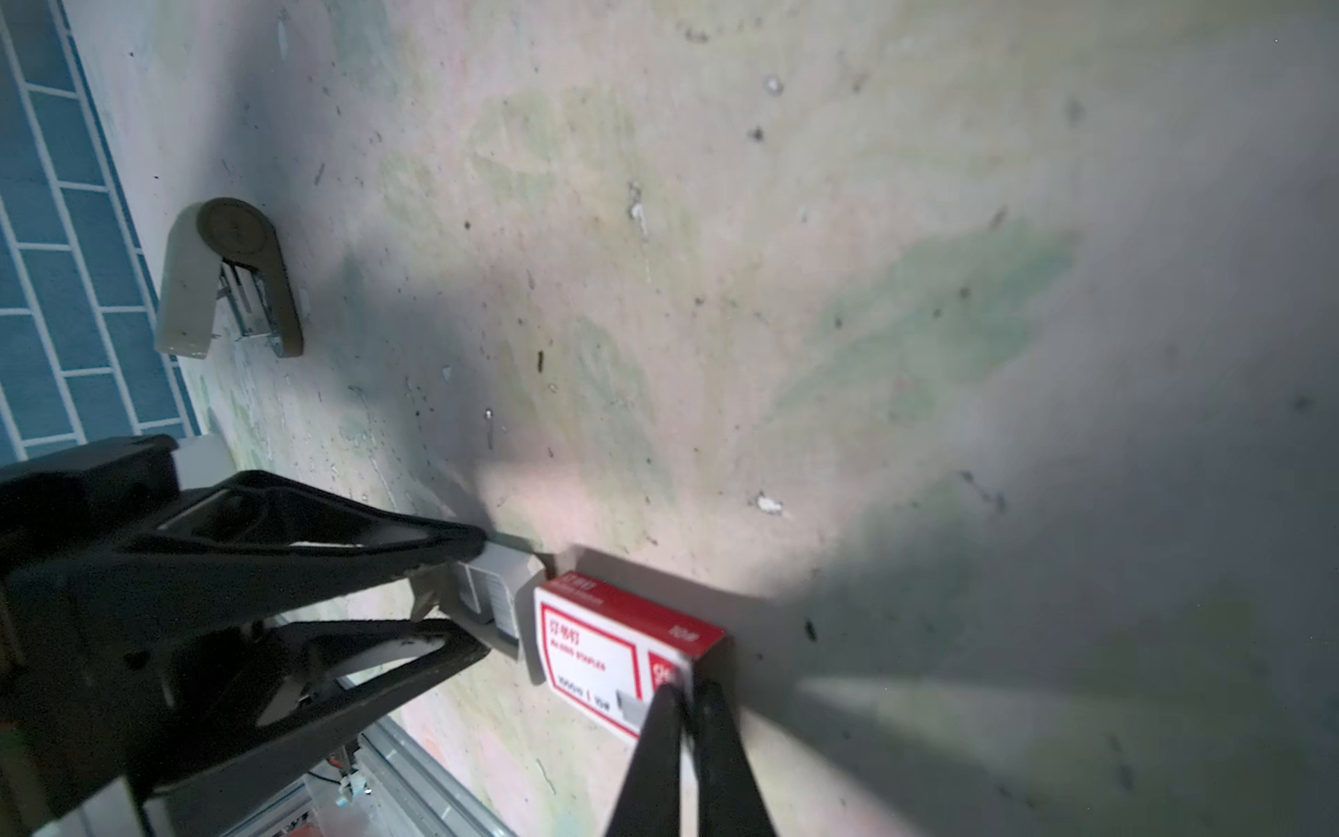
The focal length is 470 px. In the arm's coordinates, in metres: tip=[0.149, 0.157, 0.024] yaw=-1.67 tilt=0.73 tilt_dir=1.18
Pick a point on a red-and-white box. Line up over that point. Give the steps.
Red-and-white box: pixel (616, 643)
Going straight down, the gripper lands at: (714, 669)
Gap right in the image ≈ -0.015 m
Gap up in the image ≈ 0.008 m
Image right, in the arm's axes = (cos(yaw), sin(yaw)) = (cos(-1.67), sin(-1.67)) = (-0.099, -0.995)
Image up, in the arm's axes = (-sin(yaw), cos(yaw)) = (0.995, -0.099)
Move = gap right * image right + gap up * image up = -0.015 * (-0.099, -0.995) + 0.008 * (0.995, -0.099) = (0.009, 0.014) m
Target = tip + move = (0.149, 0.157) + (0.009, 0.014) = (0.158, 0.171) m
Distance to move = sqrt(0.009^2 + 0.014^2) = 0.017 m
Already lined up (within 0.02 m)? 0.017 < 0.02, so yes
